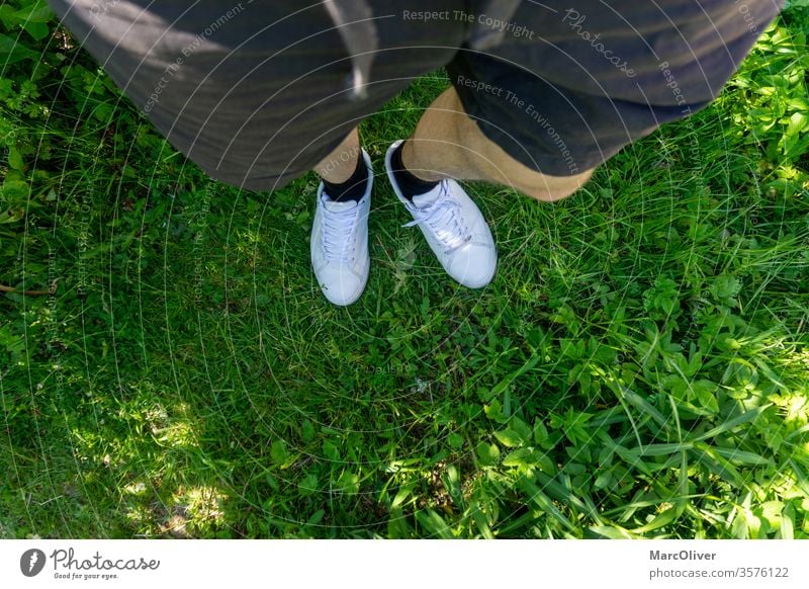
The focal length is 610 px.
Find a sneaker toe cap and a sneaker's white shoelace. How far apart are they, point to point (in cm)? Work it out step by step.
Sneaker toe cap: pixel (474, 266), depth ≈ 111.4 cm
Sneaker's white shoelace: pixel (443, 221), depth ≈ 108.5 cm
Gap across the image ≈ 10.0 cm
Depth gap = 111.4 - 108.5 = 2.9 cm
Distance = sqrt(gap across the image^2 + depth gap^2) = sqrt(10.0^2 + 2.9^2) = 10.4 cm
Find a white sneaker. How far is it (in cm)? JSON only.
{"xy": [341, 245], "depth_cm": 108.6}
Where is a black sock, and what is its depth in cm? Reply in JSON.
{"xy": [408, 177], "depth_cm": 104.6}
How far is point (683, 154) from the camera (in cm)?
111.4
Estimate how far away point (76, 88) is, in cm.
109.2
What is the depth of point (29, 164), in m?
1.107
